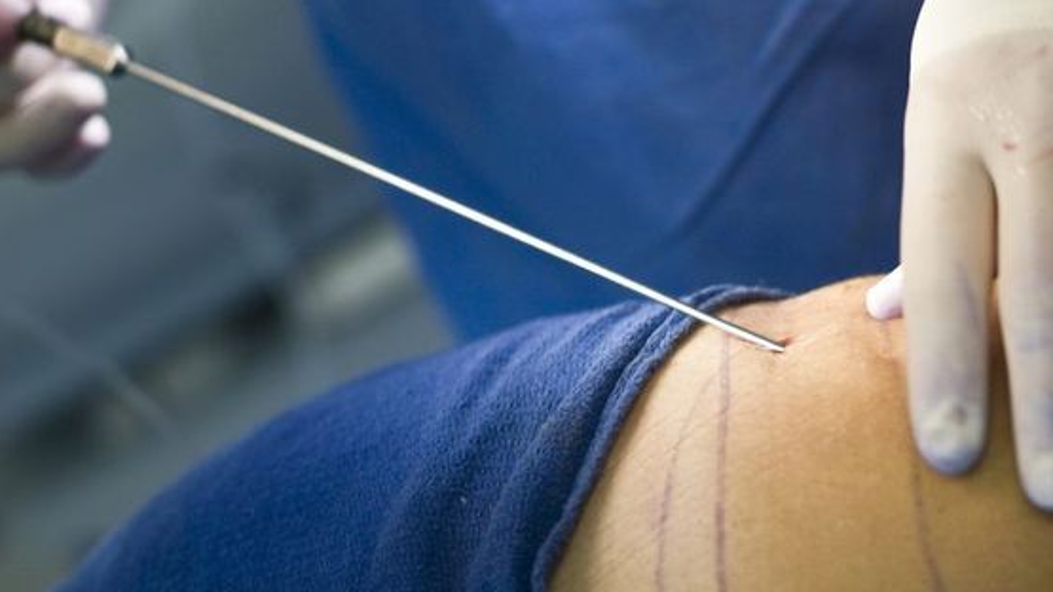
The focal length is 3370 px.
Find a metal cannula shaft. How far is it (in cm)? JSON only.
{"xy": [156, 78], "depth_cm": 103.3}
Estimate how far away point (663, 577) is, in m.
0.877
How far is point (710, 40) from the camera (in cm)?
112.8
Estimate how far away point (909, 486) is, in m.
0.856
